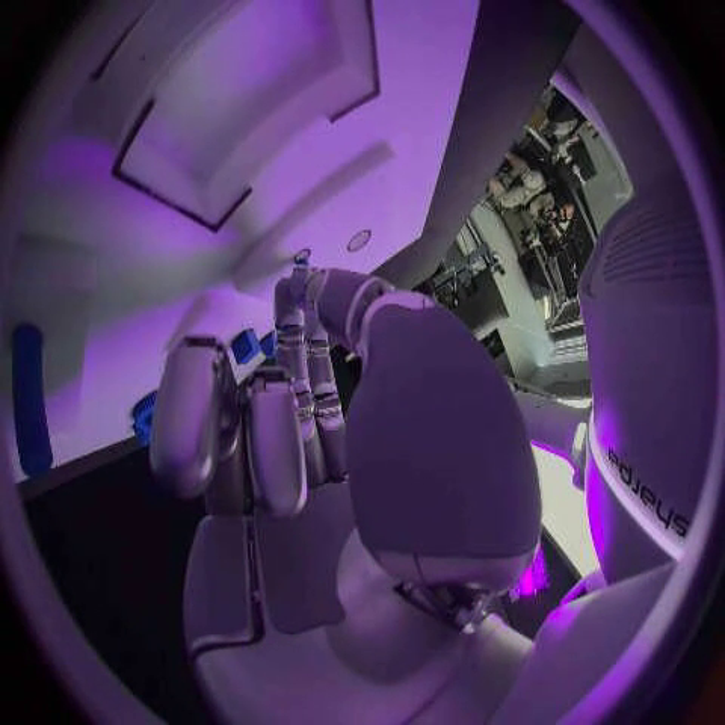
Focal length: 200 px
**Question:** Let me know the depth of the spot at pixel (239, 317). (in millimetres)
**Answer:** 139 mm

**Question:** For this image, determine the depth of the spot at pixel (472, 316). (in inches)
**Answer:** 54 in

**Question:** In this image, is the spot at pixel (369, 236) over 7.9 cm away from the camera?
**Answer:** yes

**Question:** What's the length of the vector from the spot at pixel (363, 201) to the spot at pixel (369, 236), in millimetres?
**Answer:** 45 mm

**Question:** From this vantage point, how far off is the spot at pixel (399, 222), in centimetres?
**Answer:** 17 cm

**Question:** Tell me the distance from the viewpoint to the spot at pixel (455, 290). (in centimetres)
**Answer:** 134 cm

